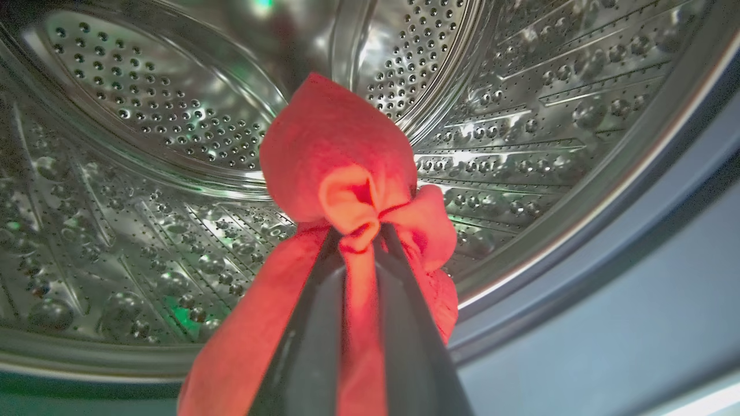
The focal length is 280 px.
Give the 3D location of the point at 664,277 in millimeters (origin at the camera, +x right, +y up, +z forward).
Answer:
(146, -37, 134)

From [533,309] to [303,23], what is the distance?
1.164 ft

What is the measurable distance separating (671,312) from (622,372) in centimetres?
3.8

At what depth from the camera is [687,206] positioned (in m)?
0.13

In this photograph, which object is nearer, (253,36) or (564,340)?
(564,340)

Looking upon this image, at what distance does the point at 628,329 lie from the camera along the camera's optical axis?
14.2 centimetres

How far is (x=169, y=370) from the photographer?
149mm

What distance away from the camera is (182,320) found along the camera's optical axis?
18.0 centimetres

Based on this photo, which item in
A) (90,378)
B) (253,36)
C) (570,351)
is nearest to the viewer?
(90,378)

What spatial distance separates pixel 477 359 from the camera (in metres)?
0.18

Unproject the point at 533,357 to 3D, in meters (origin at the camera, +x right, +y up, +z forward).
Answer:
(0.098, -0.092, 0.167)

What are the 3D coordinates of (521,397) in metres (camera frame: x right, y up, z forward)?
(0.086, -0.110, 0.157)

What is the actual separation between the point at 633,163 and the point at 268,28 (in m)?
0.35

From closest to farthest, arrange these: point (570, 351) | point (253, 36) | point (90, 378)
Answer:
point (90, 378) < point (570, 351) < point (253, 36)

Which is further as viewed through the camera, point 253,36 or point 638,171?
point 253,36

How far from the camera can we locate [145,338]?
0.15m

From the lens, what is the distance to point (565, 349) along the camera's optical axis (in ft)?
0.52

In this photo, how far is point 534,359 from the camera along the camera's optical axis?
0.543 feet

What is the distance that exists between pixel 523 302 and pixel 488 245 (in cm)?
6.2

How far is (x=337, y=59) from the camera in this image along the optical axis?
0.36 metres

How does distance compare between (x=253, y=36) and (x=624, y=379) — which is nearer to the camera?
(x=624, y=379)

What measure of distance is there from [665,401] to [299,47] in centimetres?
41.0
